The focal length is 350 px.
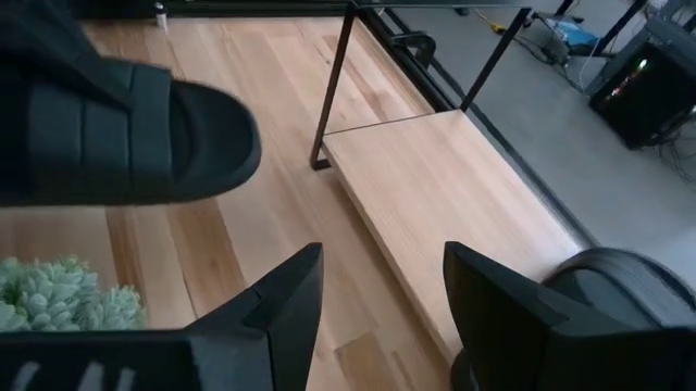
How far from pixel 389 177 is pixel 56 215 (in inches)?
11.21

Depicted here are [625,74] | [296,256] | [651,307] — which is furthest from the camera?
[625,74]

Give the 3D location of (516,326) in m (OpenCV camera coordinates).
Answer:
(0.031, 0.025, 0.067)

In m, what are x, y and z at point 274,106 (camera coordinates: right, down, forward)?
(-0.097, -0.108, 0.424)

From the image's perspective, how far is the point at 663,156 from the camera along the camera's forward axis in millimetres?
2467

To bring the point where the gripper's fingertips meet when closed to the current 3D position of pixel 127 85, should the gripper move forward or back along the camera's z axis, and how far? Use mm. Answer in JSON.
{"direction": "forward", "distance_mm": 96}

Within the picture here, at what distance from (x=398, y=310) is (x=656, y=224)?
2.378m

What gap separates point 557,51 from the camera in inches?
112.03

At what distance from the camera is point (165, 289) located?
0.272m

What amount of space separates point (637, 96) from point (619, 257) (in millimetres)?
2778

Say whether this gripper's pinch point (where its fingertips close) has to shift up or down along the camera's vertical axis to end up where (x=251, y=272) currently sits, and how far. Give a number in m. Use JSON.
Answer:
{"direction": "down", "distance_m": 0.046}

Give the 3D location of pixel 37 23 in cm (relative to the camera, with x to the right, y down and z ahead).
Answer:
(-15.2, -8.3, 16.7)

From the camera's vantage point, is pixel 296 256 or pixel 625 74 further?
pixel 625 74

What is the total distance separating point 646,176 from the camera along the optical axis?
2.253m

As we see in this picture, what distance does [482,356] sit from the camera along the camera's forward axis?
8.1cm

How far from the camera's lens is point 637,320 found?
244 millimetres

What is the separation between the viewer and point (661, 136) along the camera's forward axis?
92.71 inches

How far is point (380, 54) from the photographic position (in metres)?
0.552

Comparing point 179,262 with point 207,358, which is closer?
point 207,358

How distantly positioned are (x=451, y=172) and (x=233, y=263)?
233 millimetres

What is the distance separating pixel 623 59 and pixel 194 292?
3.104m

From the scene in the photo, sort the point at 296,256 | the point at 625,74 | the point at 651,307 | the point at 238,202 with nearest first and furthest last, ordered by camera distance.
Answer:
the point at 296,256 < the point at 651,307 < the point at 238,202 < the point at 625,74

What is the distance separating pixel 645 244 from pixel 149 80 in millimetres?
2386

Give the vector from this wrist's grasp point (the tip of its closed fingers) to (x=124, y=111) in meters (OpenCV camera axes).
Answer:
(-0.146, -0.069, 0.095)

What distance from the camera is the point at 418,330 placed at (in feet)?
1.012

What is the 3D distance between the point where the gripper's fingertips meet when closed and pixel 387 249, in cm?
19.0

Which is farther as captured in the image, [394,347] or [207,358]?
[394,347]
